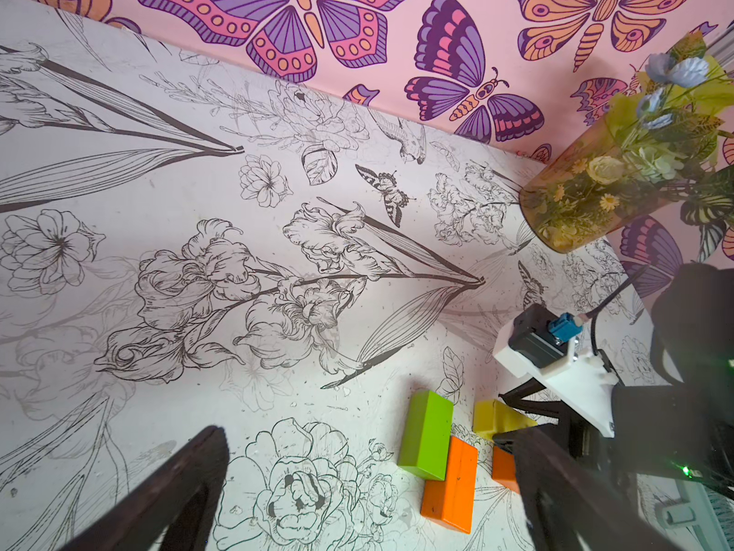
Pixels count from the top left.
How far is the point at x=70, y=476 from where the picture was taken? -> 0.185 meters.
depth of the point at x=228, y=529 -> 0.206 meters.
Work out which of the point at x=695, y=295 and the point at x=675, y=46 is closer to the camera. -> The point at x=695, y=295.
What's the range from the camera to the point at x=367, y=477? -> 0.257 meters.
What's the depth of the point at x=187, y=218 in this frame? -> 0.279 meters.
